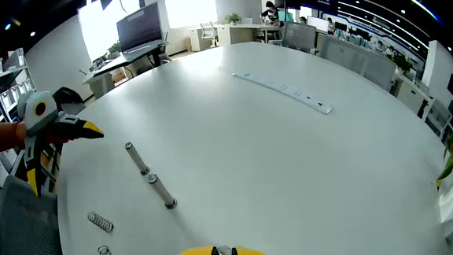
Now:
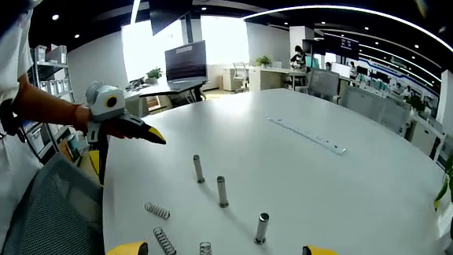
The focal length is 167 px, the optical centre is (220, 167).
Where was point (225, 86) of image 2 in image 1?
[193, 47]
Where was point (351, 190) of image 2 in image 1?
[345, 165]
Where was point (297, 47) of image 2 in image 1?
[269, 3]
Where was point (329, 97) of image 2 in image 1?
[306, 50]
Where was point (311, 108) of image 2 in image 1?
[286, 60]
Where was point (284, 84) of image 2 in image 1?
[256, 39]
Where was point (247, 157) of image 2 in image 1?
[204, 127]
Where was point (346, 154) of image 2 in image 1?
[332, 113]
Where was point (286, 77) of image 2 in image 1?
[258, 32]
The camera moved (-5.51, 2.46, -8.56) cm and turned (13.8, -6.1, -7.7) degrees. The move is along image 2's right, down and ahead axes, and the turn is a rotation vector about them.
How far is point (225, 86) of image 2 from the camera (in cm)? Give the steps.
Same point in image 1: (193, 47)
Lens distortion: too large to triangulate
Estimated depth ≈ 434.9 cm
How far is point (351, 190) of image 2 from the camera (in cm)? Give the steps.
Same point in image 1: (345, 165)
Lens distortion: too large to triangulate
Estimated depth ≈ 26.6 cm
